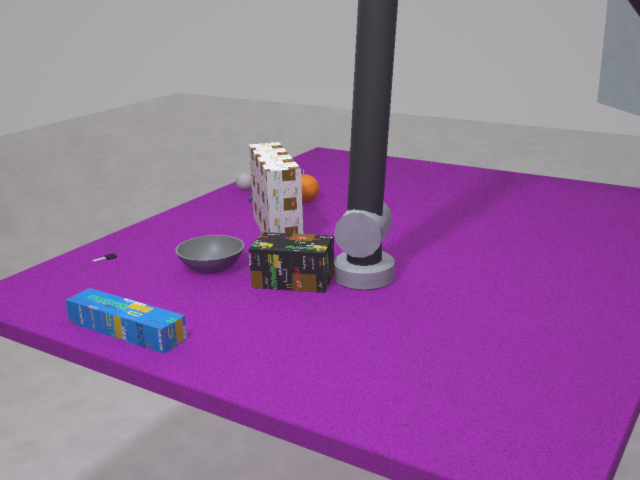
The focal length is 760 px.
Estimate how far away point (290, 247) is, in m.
1.19
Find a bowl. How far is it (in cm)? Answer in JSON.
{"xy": [210, 251], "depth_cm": 133.1}
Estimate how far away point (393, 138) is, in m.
5.42
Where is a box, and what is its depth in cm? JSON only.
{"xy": [127, 320], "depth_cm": 104.2}
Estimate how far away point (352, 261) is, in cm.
120.4
